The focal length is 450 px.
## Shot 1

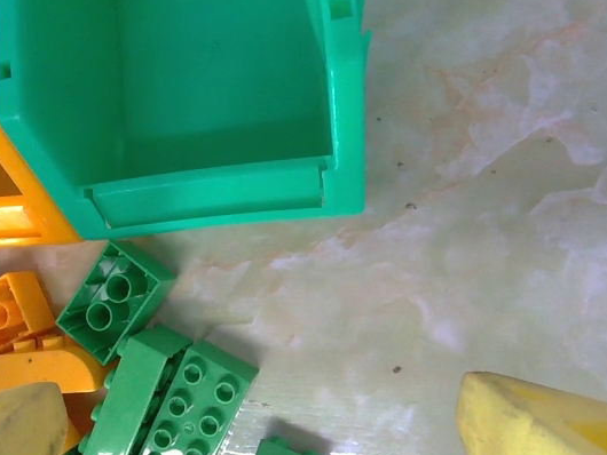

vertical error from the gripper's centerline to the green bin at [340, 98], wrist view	0.050 m up.
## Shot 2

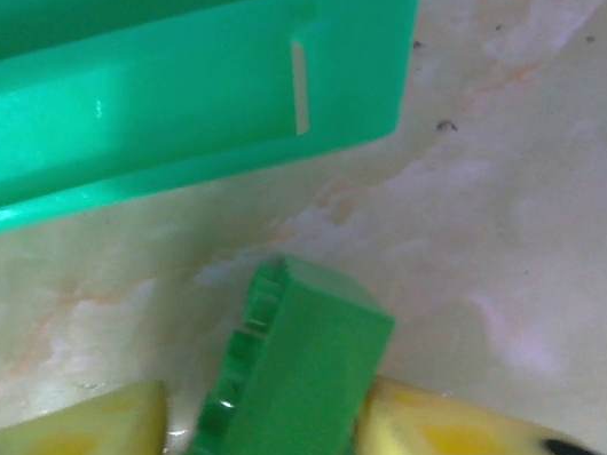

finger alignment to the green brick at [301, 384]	0.007 m right, then 0.017 m up.
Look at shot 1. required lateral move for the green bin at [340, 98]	Right.
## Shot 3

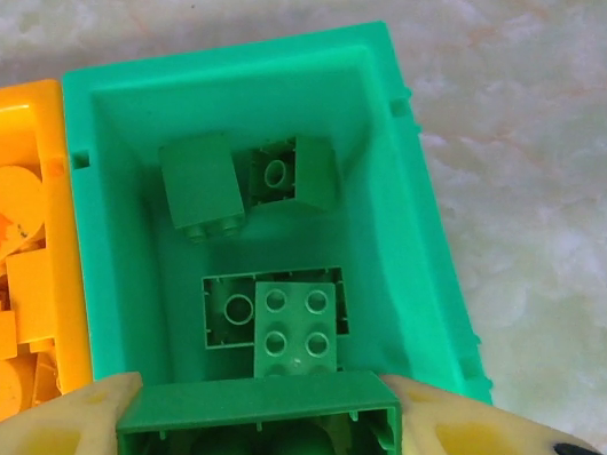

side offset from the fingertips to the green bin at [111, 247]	0.049 m left.
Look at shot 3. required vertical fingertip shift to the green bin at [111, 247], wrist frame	0.003 m up.
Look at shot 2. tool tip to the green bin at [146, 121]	0.061 m.
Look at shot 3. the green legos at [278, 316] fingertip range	0.082 m.
